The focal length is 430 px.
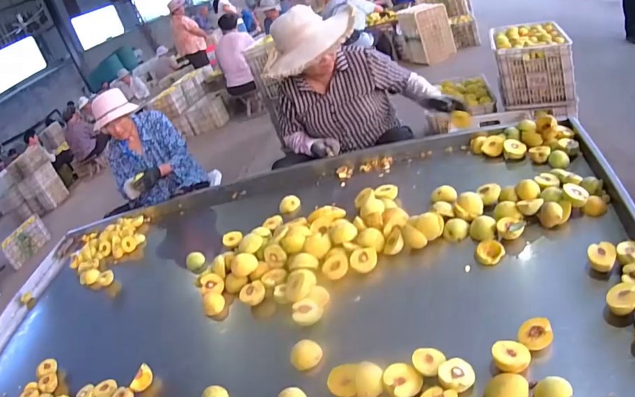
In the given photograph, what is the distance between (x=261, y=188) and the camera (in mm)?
1536

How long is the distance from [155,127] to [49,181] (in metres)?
3.487

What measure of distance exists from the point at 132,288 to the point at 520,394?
3.962 feet

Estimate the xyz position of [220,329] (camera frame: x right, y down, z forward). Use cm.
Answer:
(-23.6, 30.9, 97.8)

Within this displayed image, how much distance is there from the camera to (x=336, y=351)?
0.781m

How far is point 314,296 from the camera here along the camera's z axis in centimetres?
91.5

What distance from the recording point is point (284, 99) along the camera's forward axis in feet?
5.518

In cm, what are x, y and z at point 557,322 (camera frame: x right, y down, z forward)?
(42.5, 20.6, 65.0)

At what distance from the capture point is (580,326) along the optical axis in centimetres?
62.6

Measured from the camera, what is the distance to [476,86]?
2.146 metres

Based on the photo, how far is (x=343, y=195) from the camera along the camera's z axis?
4.327 ft

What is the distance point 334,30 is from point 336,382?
105.8cm

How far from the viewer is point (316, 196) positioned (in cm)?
137.9

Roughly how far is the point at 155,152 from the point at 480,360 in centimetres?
176.2

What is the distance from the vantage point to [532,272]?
2.563 ft

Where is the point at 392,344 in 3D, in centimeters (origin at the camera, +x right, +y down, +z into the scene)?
(13.6, 26.2, 73.3)

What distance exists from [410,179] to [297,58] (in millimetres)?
529

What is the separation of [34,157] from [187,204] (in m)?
3.664
